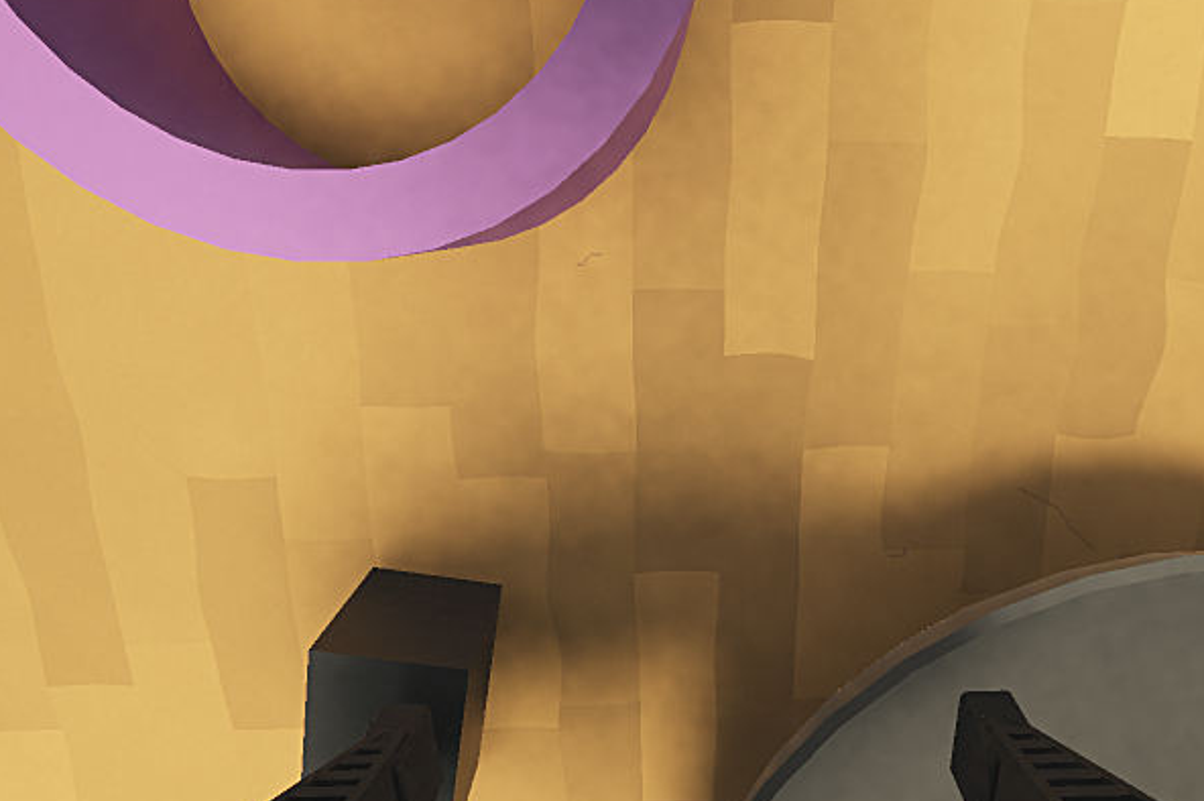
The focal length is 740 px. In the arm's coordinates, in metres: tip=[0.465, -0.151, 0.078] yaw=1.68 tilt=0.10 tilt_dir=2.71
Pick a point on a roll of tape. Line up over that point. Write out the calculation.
Roll of tape: at (153, 86)
Spot straight below the gripper: (684, 623)
Error right in the image ≈ -0.073 m
Error up in the image ≈ 0.105 m
Image right, in the arm's axes = (cos(yaw), sin(yaw)) = (cos(1.68), sin(1.68)) = (-0.109, 0.994)
Image up, in the arm's axes = (-sin(yaw), cos(yaw)) = (-0.994, -0.109)
Move = error right × image right + error up × image up = -0.073 × (-0.109, 0.994) + 0.105 × (-0.994, -0.109) = (-0.096, -0.084) m
Target = tip + move = (0.465, -0.151) + (-0.096, -0.084) = (0.369, -0.235) m
Length of the move = √((-0.096)² + (-0.084)²) = 0.128 m
Lined up before the move (within 0.02 m)? 0.128 ≥ 0.02, so no
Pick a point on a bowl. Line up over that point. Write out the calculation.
Bowl: at (1156, 702)
Spot straight below the gripper: (684, 623)
Error right in the image ≈ 0.110 m
Error up in the image ≈ -0.025 m
Image right, in the arm's axes = (cos(yaw), sin(yaw)) = (cos(1.68), sin(1.68)) = (-0.109, 0.994)
Image up, in the arm's axes = (-sin(yaw), cos(yaw)) = (-0.994, -0.109)
Move = error right × image right + error up × image up = 0.110 × (-0.109, 0.994) + (-0.025) × (-0.994, -0.109) = (0.013, 0.112) m
Target = tip + move = (0.465, -0.151) + (0.013, 0.112) = (0.478, -0.039) m
Length of the move = √(0.013² + 0.112²) = 0.113 m
Lined up before the move (within 0.02 m)? 0.113 ≥ 0.02, so no
